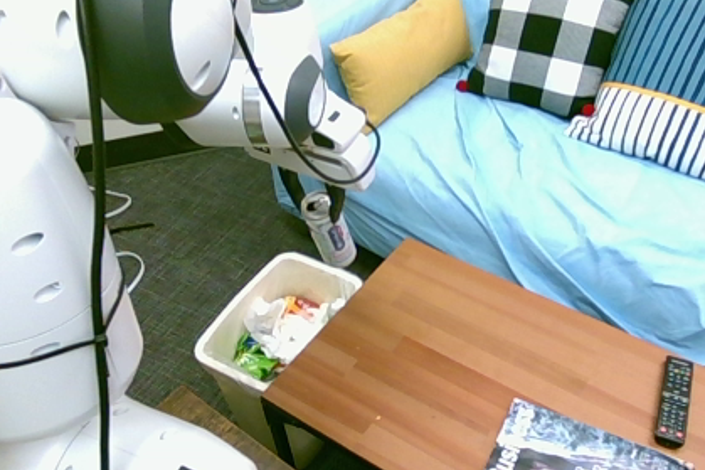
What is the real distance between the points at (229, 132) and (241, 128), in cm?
1.5
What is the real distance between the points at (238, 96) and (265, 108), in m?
0.03
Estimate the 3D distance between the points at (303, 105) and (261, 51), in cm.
7.5
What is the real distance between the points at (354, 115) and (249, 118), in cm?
17.6
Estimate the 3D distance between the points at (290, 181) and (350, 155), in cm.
15.9
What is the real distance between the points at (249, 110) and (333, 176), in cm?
21.0
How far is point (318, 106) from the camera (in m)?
0.76
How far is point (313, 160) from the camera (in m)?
0.90
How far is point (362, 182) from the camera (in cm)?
88.7
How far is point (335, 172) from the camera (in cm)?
89.9
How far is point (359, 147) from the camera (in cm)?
86.3
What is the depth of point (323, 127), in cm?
83.4
